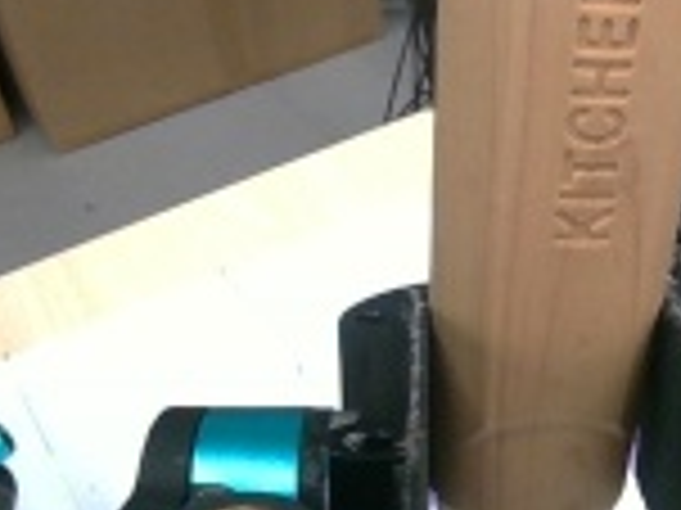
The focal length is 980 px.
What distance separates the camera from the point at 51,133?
6.530 feet

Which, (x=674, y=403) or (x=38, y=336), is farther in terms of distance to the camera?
(x=38, y=336)

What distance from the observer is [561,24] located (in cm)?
8.2

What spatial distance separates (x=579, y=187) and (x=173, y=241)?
564 millimetres

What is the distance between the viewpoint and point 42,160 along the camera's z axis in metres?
2.015

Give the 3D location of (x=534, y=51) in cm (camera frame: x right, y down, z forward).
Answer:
(1.7, -1.7, 8.3)

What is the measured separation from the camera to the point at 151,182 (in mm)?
1910

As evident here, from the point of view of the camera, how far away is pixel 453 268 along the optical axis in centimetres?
9.6

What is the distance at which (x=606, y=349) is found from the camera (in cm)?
9.4

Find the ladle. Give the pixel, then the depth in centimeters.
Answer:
(579, 110), 8.5 centimeters

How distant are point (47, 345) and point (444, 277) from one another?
1.597ft

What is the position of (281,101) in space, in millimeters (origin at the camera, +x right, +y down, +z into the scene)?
(-115, -315, 2092)

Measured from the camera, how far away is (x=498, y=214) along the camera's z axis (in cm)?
9.0

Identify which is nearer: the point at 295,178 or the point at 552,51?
the point at 552,51

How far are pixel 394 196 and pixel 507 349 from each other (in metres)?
0.551

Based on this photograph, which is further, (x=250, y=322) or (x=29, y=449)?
(x=250, y=322)

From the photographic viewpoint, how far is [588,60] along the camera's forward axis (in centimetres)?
8.3

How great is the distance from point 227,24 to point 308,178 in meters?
1.469
